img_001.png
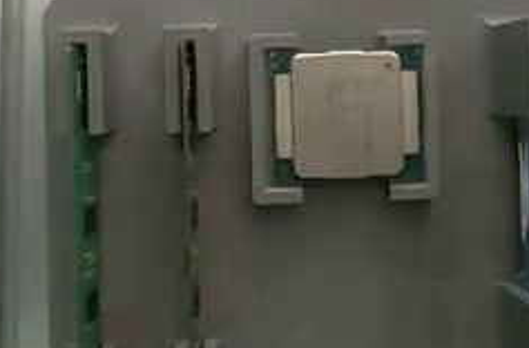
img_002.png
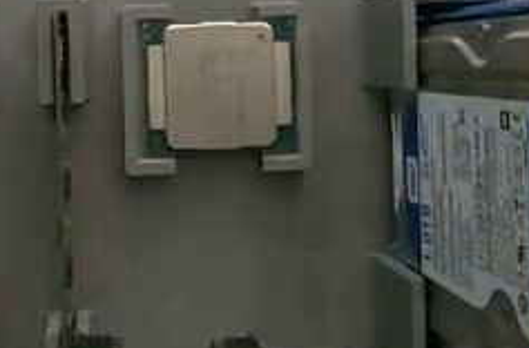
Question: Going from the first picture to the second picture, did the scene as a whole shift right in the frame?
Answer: no

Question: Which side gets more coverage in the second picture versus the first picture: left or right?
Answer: right

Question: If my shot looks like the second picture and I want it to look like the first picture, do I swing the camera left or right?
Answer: left

